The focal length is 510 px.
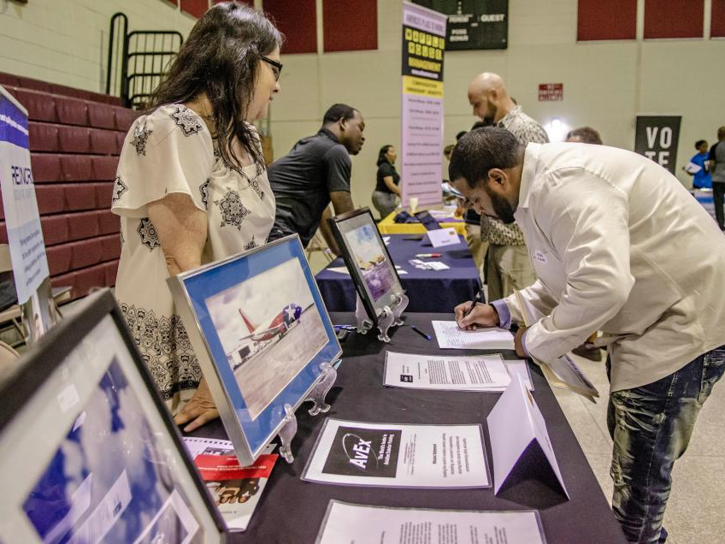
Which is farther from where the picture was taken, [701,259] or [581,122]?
[581,122]

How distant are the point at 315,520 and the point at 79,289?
4.19 meters

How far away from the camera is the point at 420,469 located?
78 cm

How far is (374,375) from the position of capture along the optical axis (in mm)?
1153

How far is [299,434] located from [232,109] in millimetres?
685

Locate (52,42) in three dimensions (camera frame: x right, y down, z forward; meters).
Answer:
(-2.71, -2.01, 4.41)

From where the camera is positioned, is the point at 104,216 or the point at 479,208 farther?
the point at 104,216

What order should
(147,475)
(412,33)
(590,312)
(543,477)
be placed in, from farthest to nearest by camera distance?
(412,33), (590,312), (543,477), (147,475)

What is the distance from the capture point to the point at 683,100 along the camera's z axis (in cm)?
857

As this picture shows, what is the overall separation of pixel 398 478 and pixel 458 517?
0.12 m

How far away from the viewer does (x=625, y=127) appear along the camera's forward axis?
28.6ft

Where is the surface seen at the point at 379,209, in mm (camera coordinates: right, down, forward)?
(236, -896, 7237)

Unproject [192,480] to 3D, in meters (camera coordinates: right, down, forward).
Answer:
(-0.17, 0.21, 0.52)

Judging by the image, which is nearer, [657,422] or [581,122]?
[657,422]

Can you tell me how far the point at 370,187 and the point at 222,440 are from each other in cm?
877

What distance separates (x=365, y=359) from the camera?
49.4 inches

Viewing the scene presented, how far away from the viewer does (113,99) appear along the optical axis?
16.4 ft

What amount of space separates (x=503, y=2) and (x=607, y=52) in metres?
1.92

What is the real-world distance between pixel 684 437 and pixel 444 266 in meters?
1.27

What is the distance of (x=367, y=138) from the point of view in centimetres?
912

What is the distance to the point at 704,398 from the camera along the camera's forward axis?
3.90 ft

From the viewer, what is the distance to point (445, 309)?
216cm

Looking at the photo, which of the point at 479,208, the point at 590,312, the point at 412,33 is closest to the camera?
the point at 590,312
